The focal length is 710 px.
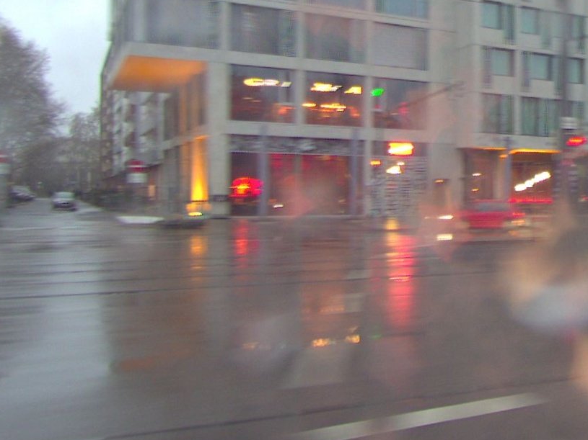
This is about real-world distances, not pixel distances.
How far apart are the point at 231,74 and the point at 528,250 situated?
28374mm

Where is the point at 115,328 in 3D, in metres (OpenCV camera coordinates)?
(-7.85, 4.73, 35.25)

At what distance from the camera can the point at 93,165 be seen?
3516 centimetres

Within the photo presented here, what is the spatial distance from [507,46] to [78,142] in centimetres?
2528

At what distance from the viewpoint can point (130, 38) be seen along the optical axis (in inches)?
1519

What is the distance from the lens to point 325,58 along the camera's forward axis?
4165 centimetres

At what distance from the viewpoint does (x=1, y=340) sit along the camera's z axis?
1335 inches

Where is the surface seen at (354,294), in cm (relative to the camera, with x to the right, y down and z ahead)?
(82, 96, 955)

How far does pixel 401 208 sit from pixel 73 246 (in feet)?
60.5

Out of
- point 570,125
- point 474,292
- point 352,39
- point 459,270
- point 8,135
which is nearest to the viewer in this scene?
point 459,270

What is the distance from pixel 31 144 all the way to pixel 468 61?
23.9m

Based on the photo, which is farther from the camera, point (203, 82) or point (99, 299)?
point (203, 82)

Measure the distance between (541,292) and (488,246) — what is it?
4.80 feet

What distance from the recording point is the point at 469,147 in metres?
44.9

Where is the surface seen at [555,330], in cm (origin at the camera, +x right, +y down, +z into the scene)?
(784, 326, 2055)

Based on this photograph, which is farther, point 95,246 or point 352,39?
point 352,39

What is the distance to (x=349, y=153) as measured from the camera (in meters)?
39.0

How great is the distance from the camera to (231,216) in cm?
3630

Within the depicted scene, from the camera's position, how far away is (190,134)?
146 feet

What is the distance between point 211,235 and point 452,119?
53.5 feet

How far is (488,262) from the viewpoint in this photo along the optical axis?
14931 mm

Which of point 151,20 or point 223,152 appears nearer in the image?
point 151,20

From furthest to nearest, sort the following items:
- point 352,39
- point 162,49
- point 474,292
1. point 352,39
2. point 162,49
3. point 474,292
